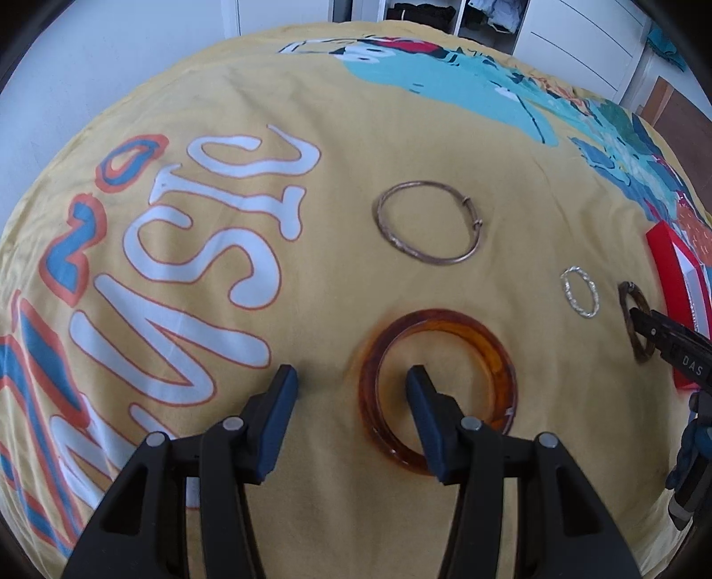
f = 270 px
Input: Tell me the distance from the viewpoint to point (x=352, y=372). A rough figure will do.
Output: From the viewpoint of this photo, point (x=352, y=372) is 11 cm away.
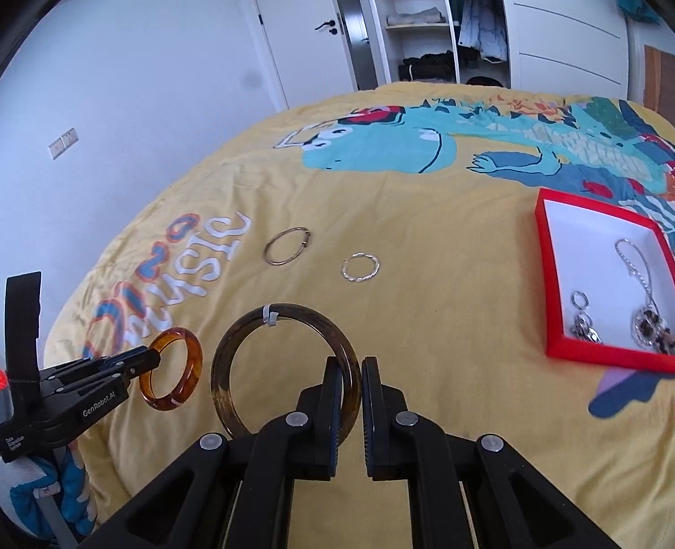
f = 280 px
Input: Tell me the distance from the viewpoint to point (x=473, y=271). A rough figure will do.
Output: From the viewpoint of this photo, point (x=473, y=271) is 26 cm away.
